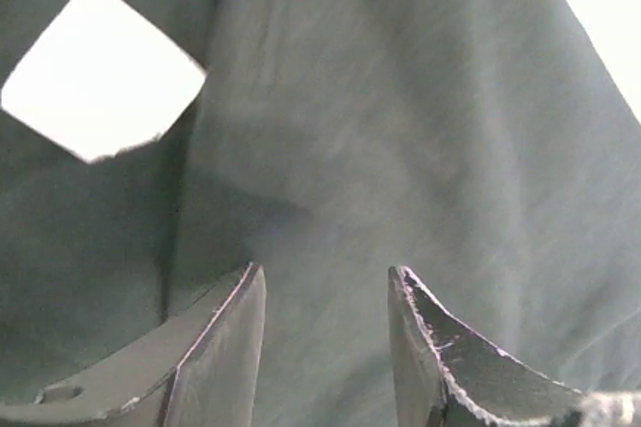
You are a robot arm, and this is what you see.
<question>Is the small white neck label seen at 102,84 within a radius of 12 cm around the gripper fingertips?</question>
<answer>yes</answer>
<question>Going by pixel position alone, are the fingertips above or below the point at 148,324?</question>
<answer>above</answer>
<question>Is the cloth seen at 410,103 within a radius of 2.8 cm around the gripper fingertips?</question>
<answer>no</answer>
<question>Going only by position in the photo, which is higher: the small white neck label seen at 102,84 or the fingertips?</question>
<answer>the small white neck label seen at 102,84</answer>
